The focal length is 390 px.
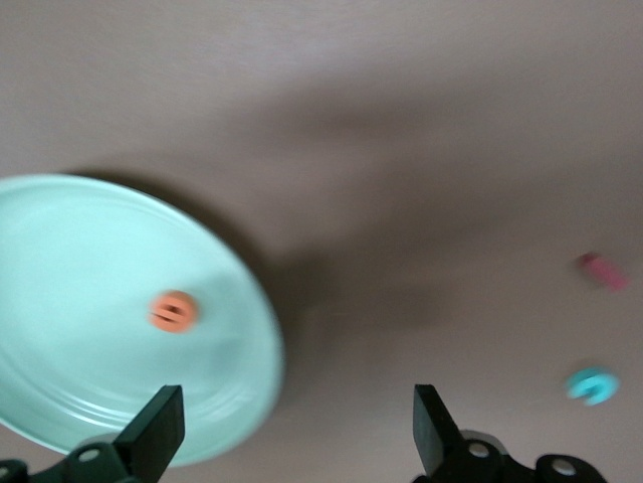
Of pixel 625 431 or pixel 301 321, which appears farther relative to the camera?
pixel 625 431

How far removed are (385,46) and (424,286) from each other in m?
0.130

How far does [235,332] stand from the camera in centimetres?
22.9

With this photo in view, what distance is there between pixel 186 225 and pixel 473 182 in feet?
0.490

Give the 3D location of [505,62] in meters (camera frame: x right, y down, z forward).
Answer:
(0.086, -0.087, 0.183)

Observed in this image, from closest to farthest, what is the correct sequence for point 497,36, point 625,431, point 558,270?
point 497,36 < point 558,270 < point 625,431

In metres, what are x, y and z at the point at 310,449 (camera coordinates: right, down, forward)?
(-0.010, 0.148, 0.283)

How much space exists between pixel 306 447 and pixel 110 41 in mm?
277

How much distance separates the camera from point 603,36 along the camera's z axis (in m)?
0.178

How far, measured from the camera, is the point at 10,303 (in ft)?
0.745

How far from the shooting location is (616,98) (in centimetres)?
18.9

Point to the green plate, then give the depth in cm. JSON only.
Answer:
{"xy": [61, 230], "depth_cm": 20.9}

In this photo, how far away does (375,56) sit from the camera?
0.182 meters

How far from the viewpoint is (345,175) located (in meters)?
0.204

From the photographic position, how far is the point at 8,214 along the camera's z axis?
19.8cm

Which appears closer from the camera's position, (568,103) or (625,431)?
(568,103)

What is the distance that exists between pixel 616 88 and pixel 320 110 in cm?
14.3

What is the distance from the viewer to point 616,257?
0.221m
